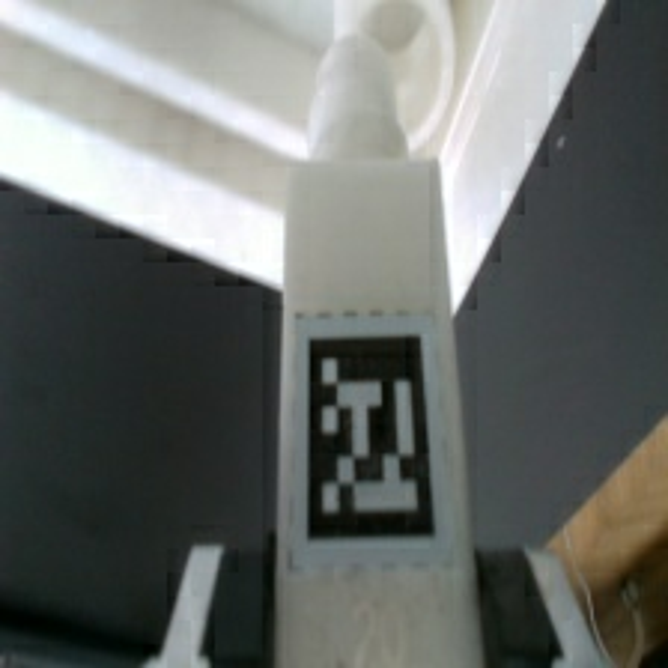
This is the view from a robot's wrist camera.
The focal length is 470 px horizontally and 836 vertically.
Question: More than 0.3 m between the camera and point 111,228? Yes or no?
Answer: no

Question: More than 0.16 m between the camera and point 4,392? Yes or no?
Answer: yes

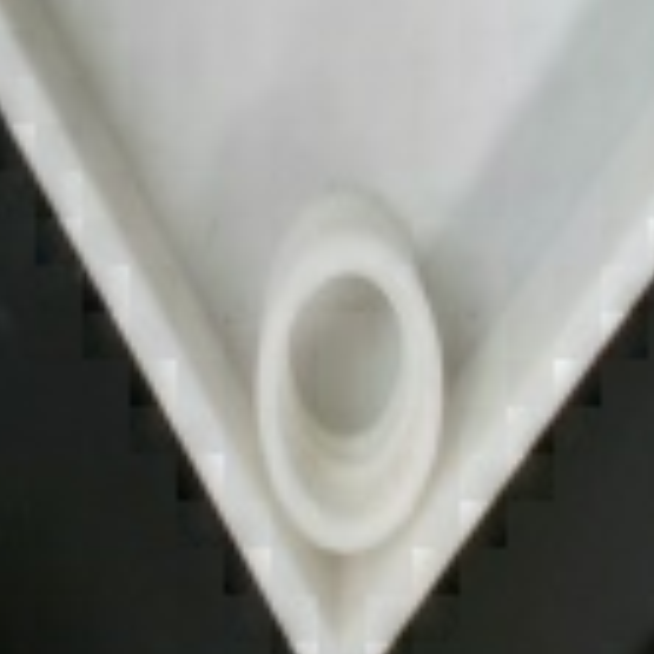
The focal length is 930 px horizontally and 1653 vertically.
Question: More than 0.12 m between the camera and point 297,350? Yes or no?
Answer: yes

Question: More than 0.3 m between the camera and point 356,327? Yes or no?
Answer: no

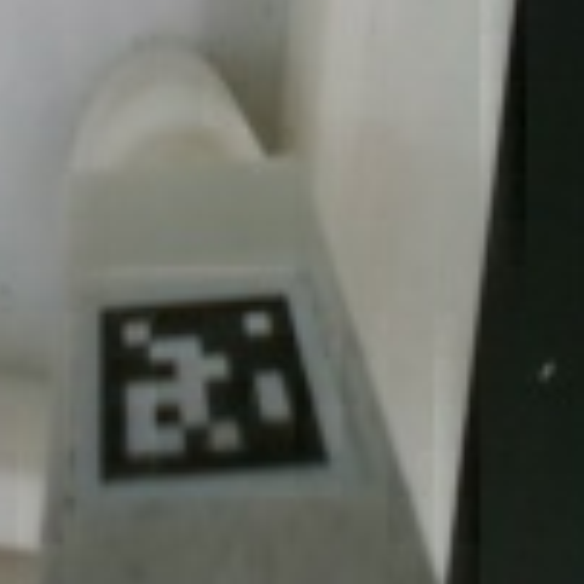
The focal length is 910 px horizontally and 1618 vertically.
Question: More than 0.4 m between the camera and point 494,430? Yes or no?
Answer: no

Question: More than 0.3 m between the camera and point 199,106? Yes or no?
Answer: no

